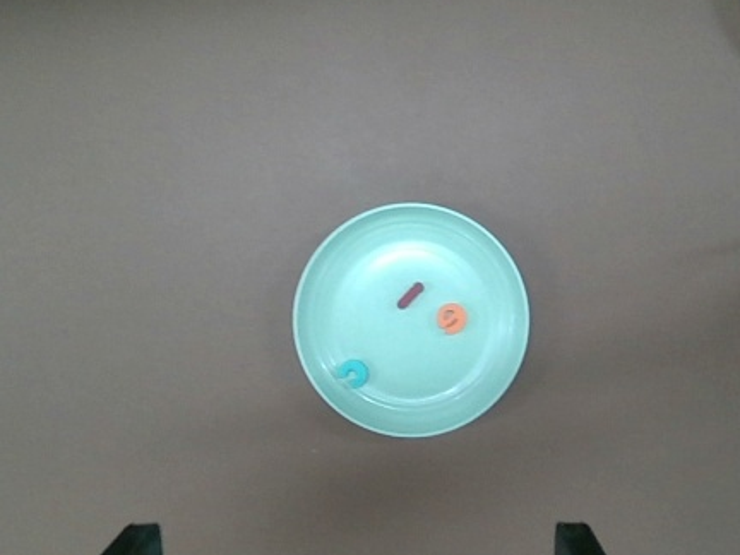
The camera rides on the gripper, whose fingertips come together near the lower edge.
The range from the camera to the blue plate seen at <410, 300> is 57.4 centimetres.
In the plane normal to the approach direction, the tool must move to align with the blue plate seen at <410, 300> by 1.6 centimetres right and 1.4 centimetres up.
